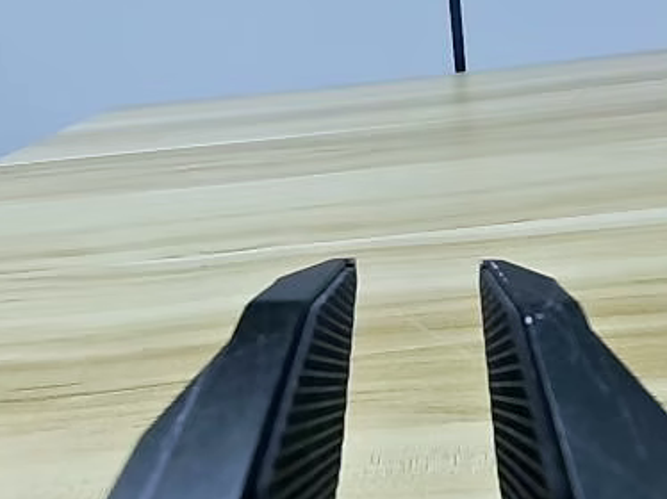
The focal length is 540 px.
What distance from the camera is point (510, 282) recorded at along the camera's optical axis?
0.257 ft

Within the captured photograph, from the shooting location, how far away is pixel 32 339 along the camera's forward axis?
0.844 ft

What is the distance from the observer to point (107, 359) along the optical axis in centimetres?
23.2

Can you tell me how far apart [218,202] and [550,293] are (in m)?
0.325

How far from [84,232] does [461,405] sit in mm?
283

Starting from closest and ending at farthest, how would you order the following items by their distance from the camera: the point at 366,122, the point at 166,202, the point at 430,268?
1. the point at 430,268
2. the point at 166,202
3. the point at 366,122

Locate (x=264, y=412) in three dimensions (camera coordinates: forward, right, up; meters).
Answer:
(0.062, -0.007, -0.018)

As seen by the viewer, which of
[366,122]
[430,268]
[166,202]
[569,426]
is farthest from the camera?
[366,122]

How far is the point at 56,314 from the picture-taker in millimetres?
272

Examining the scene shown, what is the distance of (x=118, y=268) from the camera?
0.308 m

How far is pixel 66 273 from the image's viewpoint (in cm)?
31.2

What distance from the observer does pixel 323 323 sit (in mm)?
77

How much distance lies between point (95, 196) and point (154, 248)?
133 millimetres

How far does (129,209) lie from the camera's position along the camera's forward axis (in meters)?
0.395

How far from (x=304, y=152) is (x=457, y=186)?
17.9 centimetres

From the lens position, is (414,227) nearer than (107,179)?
Yes

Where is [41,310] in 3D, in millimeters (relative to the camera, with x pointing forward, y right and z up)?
(278, -131, -28)

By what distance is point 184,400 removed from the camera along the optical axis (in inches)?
2.57

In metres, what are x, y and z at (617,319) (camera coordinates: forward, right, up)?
(0.184, 0.104, -0.026)

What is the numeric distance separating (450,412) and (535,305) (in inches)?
4.01

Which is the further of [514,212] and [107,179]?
[107,179]

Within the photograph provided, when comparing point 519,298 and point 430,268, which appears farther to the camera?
point 430,268
